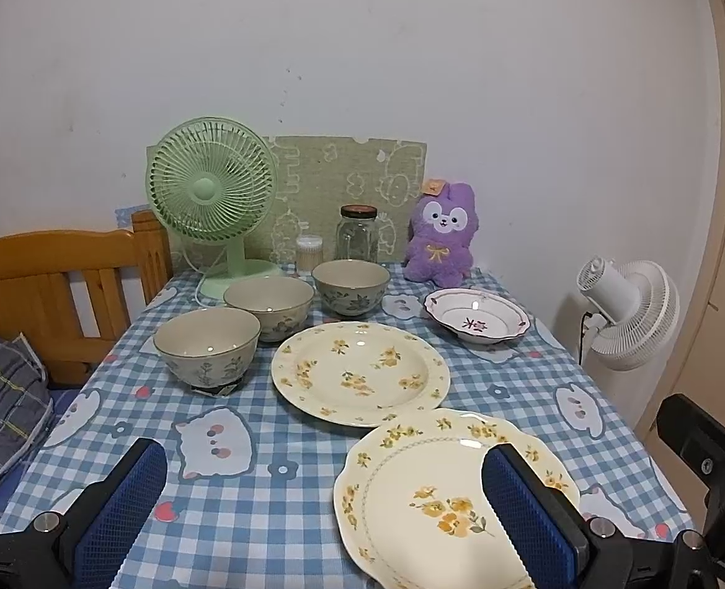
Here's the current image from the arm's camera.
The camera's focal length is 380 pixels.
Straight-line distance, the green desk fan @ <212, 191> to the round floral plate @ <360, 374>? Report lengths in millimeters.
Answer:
About 345 millimeters
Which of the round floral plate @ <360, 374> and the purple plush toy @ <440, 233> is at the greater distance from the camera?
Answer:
The purple plush toy
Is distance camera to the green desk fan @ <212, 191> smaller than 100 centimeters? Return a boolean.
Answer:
True
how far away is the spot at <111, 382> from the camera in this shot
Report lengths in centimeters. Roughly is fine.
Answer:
About 40 centimeters
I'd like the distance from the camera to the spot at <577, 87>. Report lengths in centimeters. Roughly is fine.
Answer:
About 72 centimeters
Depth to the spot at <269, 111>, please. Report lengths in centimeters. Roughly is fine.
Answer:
About 69 centimeters
